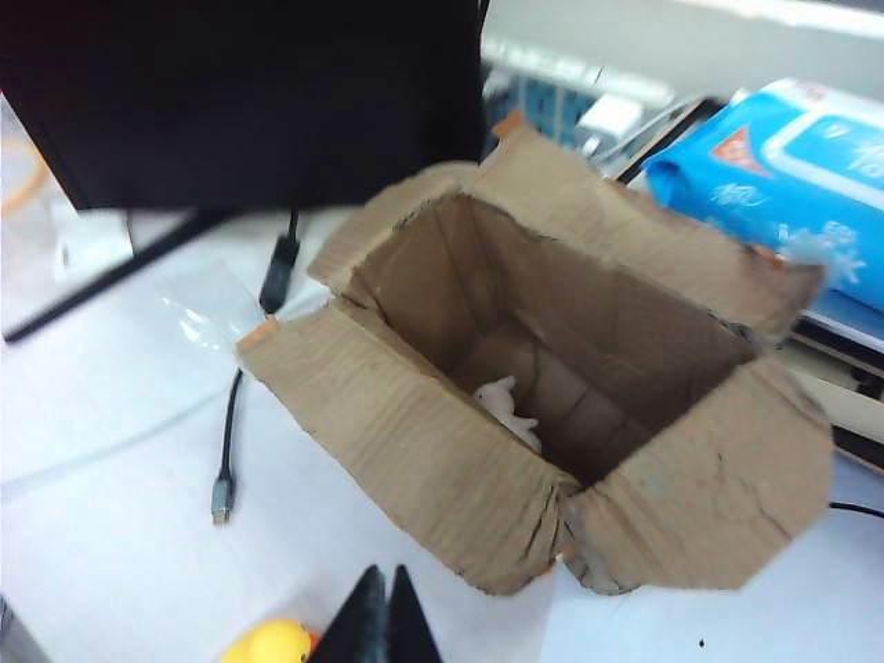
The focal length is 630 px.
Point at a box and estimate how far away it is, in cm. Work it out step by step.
Location: (633, 321)
Opposite edges: (428, 549), (704, 225)
Size in the image = √((704 − 428)² + (549 − 225)²) = 426 px
Physical size ≈ 20.4 cm
Distance from the camera = focal length × physical size / size in the image = 630 × 20.4 / 426 = 30.2 cm
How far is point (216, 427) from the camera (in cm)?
44.8
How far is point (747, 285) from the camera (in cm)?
28.2
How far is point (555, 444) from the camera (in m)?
0.41
